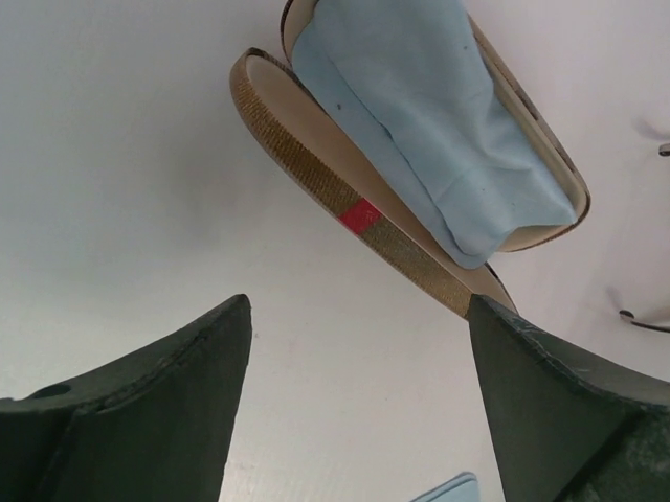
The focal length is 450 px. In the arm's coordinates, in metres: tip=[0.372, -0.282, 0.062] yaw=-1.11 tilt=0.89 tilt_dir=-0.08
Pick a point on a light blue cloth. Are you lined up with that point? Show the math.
Light blue cloth: pixel (388, 65)
Spot straight below the gripper: (296, 280)
Offset right in the image ≈ 0.026 m
Offset up in the image ≈ 0.083 m
Image right, in the arm's axes = (cos(yaw), sin(yaw)) = (cos(-1.11), sin(-1.11)) = (0.445, -0.896)
Image up, in the arm's axes = (-sin(yaw), cos(yaw)) = (0.896, 0.445)
Move = offset right × image right + offset up × image up = 0.026 × (0.445, -0.896) + 0.083 × (0.896, 0.445) = (0.086, 0.014) m
New position = tip + move = (0.372, -0.282) + (0.086, 0.014) = (0.458, -0.268) m
Distance to move = √(0.086² + 0.014²) = 0.087 m
Lined up (within 0.02 m)? 0.087 ≥ 0.02, so no
